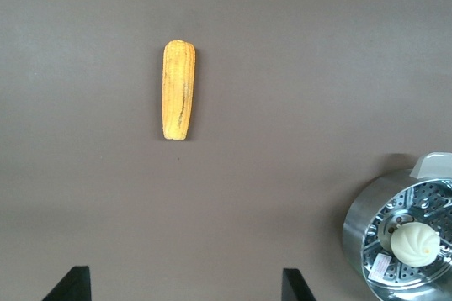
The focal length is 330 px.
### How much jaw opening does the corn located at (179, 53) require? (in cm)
approximately 4.7 cm

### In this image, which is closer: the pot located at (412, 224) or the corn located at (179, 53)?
the corn

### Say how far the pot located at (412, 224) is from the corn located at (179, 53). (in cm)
approximately 49.5 cm

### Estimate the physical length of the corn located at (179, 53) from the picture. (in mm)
approximately 151 mm

